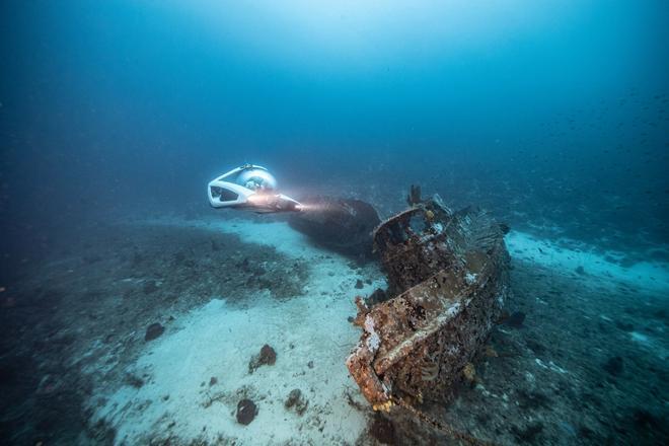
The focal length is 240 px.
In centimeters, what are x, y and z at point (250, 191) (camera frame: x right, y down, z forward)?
(-252, -96, 730)

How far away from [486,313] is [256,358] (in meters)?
5.30

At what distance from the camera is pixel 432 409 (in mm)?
4137

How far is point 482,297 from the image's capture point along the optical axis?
4469mm

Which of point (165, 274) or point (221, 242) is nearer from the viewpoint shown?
point (165, 274)

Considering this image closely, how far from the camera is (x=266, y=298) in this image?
8312 millimetres

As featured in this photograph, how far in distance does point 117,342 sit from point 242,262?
192 inches

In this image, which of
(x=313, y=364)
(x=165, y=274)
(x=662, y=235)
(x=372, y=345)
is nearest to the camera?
(x=372, y=345)

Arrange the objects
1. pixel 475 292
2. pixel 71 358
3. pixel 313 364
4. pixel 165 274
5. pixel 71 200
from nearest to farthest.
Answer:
pixel 475 292 < pixel 313 364 < pixel 71 358 < pixel 165 274 < pixel 71 200

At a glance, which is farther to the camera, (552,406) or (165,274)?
(165,274)

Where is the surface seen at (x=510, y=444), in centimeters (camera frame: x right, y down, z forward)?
(274, 346, 378)

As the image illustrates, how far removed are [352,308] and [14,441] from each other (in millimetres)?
7658

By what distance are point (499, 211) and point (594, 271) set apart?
276 inches

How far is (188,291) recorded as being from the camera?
9180 millimetres

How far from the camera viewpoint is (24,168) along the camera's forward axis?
3841cm

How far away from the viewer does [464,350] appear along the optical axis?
13.4 feet

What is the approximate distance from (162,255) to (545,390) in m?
15.5

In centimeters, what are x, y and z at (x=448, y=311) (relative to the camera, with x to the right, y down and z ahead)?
(176, 137, 374)

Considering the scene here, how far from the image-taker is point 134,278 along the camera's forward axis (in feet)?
34.9

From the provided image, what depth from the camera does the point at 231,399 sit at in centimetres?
520

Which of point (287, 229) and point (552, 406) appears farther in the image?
point (287, 229)

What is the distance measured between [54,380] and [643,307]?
59.5 feet

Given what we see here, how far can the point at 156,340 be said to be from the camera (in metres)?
7.09
